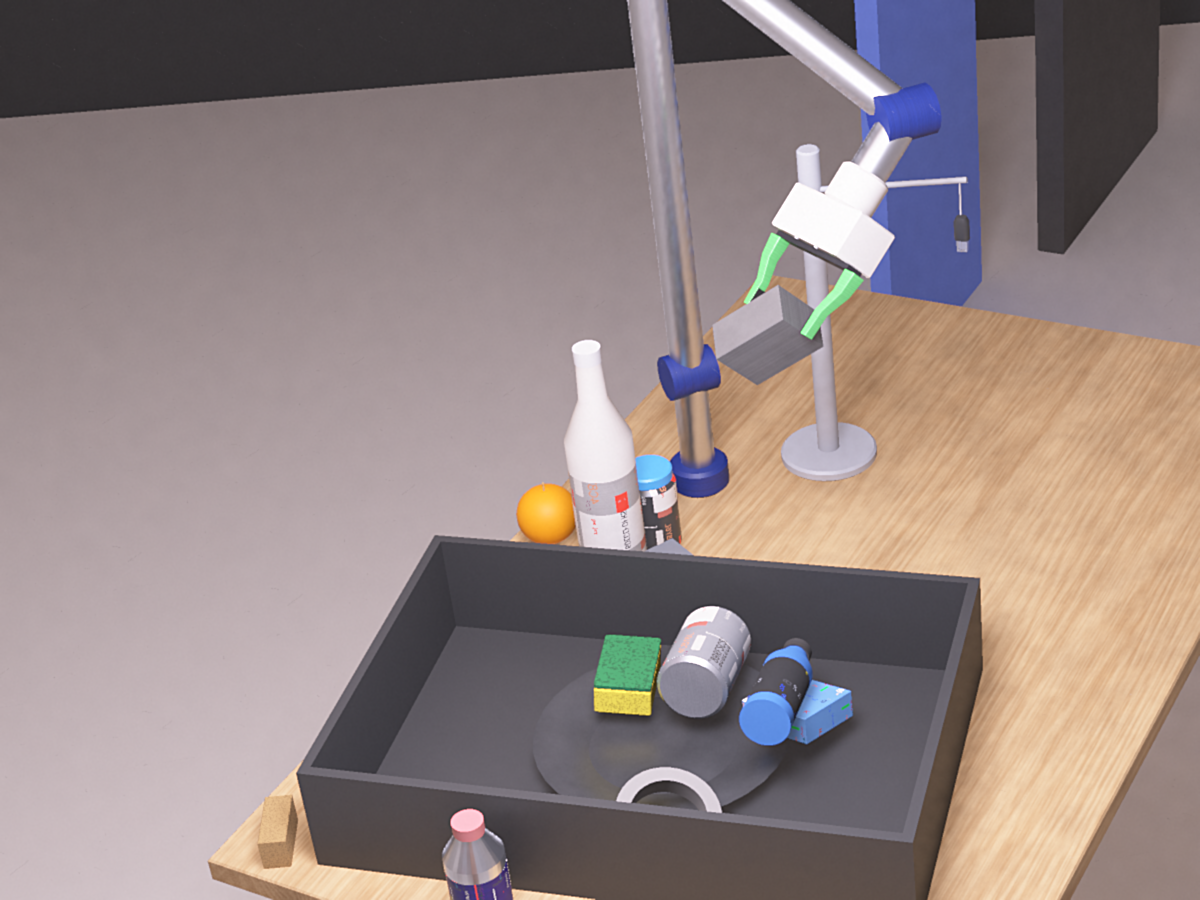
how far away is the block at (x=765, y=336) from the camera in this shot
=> 2.34 m
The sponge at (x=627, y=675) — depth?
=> 2.41 m
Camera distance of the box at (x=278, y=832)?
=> 2.31 m
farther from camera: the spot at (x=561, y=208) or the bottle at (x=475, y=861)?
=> the spot at (x=561, y=208)
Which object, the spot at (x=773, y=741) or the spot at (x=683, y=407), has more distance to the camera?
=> the spot at (x=683, y=407)
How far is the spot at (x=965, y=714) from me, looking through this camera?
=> 2.34 m
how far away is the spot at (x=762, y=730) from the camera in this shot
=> 2.27 m
